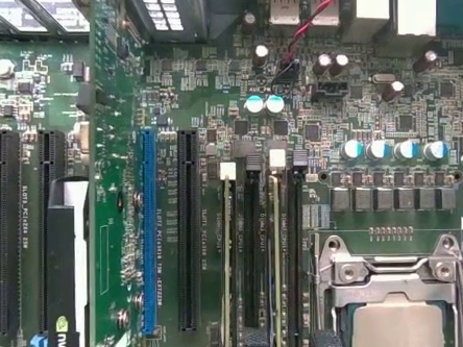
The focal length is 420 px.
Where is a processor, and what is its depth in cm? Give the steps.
Position in the image: (399, 339)
Edges: (351, 342), (444, 342)
Apparent span = 444 − 351 = 93 px
Real span ≈ 4.4 cm
Distance from the camera = focal length × real span ÷ apparent span = 420 × 4.4 ÷ 93 = 19.9 cm
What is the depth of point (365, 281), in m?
0.193
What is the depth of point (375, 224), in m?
0.198
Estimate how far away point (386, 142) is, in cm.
19.8
